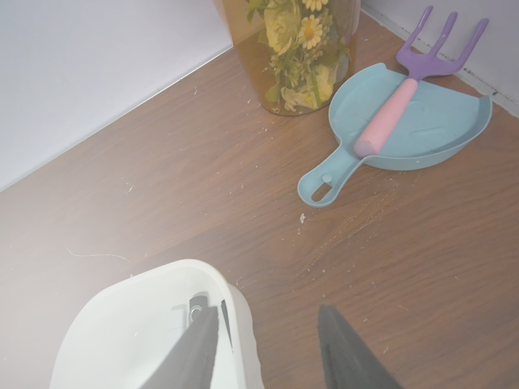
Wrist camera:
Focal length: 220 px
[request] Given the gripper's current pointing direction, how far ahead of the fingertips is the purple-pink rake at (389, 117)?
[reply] 18.1 centimeters.
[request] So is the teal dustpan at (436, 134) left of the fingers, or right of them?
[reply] Right.
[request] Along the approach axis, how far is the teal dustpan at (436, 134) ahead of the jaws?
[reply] 17.0 centimeters.
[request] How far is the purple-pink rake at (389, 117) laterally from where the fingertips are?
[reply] Right 13.6 centimeters.
